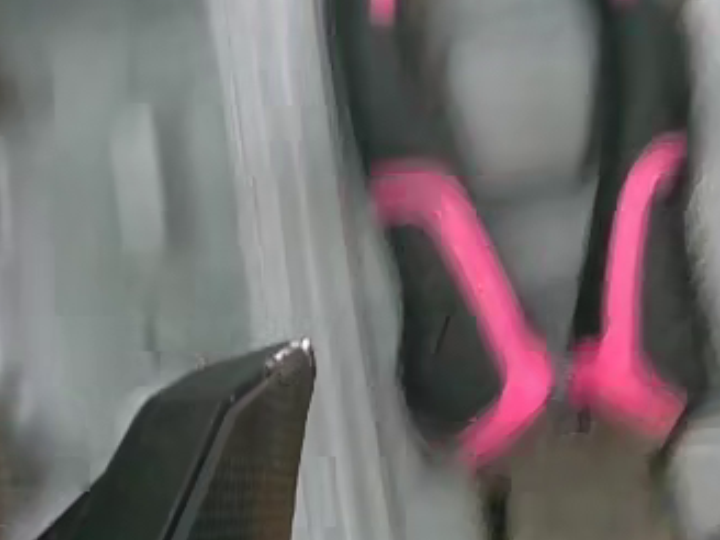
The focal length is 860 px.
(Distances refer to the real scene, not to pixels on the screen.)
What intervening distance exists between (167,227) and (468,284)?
0.198 ft

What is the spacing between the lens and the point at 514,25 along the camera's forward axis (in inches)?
6.02

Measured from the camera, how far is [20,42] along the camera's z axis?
18.1 centimetres

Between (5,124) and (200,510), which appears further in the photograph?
(5,124)

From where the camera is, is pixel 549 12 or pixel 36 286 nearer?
pixel 549 12

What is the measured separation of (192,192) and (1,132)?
45 millimetres

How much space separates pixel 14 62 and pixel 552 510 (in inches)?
5.30

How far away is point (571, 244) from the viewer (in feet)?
0.48

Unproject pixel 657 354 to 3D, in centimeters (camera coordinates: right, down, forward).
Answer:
(4.6, 1.3, 12.9)

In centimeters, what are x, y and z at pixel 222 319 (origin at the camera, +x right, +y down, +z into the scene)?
(-2.3, 0.9, 15.7)

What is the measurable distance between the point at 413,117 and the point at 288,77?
0.089 ft

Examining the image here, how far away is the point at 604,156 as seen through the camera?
0.14 m

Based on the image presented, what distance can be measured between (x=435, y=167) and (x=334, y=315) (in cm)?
3.0

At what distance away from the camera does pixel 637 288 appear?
13.0 centimetres

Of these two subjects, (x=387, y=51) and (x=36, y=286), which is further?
(x=36, y=286)

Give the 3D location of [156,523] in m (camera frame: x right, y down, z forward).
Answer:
(-0.014, 0.018, 0.065)

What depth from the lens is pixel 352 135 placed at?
0.14 metres

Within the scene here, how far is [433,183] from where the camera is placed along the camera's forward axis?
0.14m

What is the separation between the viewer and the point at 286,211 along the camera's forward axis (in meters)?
0.15

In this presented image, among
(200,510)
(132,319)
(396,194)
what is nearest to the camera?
(200,510)

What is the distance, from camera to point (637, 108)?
5.25 inches

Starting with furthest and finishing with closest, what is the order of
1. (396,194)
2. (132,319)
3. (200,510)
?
(132,319), (396,194), (200,510)

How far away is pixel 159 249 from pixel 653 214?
8.8 cm
